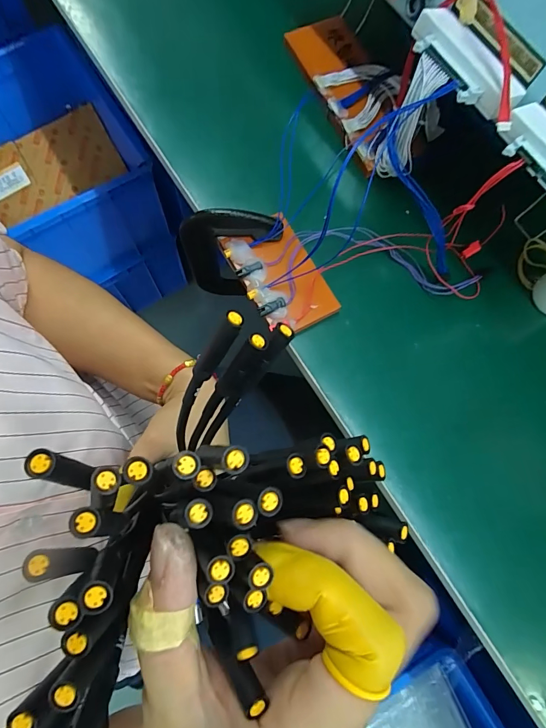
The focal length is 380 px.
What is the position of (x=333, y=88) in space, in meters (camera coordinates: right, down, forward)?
(0.067, -0.295, 0.457)

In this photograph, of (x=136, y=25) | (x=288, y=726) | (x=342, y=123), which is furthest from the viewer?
(x=136, y=25)

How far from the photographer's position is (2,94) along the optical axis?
84.8 centimetres

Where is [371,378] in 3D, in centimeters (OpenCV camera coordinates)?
(23.0, 4.6, 89.1)

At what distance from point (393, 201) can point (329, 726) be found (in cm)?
44.2

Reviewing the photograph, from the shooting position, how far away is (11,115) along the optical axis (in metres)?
0.87

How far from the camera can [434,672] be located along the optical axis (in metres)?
0.48

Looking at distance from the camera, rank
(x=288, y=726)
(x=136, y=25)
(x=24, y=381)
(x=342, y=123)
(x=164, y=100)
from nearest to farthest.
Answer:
(x=288, y=726), (x=24, y=381), (x=342, y=123), (x=136, y=25), (x=164, y=100)

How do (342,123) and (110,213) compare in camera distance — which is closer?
(342,123)

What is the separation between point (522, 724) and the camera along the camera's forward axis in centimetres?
54.4

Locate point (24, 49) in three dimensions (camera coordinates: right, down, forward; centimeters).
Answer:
(-49.5, -61.1, 83.0)

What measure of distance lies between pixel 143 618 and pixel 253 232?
0.35 meters

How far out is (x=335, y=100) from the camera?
1.459 ft

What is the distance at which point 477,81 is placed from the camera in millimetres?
315

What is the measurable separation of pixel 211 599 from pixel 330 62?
538 millimetres

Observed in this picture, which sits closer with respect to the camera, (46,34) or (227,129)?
(227,129)

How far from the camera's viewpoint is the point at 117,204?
799 millimetres

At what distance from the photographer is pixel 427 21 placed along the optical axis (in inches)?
13.05

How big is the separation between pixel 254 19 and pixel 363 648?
74.8 cm

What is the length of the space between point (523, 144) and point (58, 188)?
3.038ft

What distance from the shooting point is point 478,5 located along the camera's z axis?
329mm

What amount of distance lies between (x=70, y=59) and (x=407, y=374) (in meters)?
0.96

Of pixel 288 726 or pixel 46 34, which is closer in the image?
pixel 288 726
